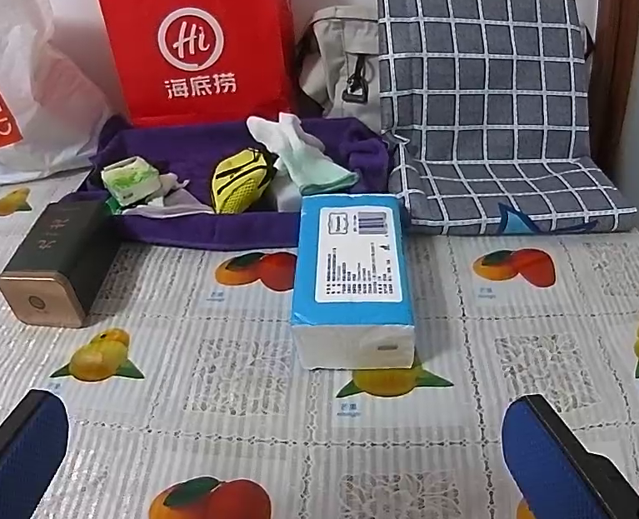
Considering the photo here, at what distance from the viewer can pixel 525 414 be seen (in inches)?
4.14

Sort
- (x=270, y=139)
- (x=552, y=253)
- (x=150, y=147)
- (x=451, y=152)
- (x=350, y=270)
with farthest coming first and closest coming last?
(x=150, y=147), (x=451, y=152), (x=270, y=139), (x=552, y=253), (x=350, y=270)

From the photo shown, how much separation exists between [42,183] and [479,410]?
0.624 metres

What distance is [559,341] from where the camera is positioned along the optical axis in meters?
0.401

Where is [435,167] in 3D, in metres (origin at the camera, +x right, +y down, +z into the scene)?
(0.135, -0.106, 0.579)

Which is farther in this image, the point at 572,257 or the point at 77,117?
the point at 77,117

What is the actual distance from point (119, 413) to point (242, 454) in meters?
0.106

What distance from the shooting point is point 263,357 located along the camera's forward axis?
0.412m

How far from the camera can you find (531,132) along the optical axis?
1.903 feet

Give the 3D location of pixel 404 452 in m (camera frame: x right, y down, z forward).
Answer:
(0.060, 0.134, 0.338)

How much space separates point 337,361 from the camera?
1.281 ft

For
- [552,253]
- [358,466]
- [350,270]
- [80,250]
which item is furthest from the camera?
[552,253]

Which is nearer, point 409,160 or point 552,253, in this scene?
point 552,253

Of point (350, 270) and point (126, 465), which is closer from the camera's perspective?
point (126, 465)

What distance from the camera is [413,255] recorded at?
493mm

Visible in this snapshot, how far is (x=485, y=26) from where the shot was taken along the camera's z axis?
0.541 meters

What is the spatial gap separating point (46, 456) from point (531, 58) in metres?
0.630

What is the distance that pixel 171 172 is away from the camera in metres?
0.634

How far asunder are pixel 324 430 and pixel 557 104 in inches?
18.73

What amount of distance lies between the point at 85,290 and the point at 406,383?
299mm

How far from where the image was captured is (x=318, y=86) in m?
0.647

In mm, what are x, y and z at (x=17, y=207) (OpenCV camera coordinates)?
(-407, -70, 608)

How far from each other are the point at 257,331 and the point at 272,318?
1.8 centimetres
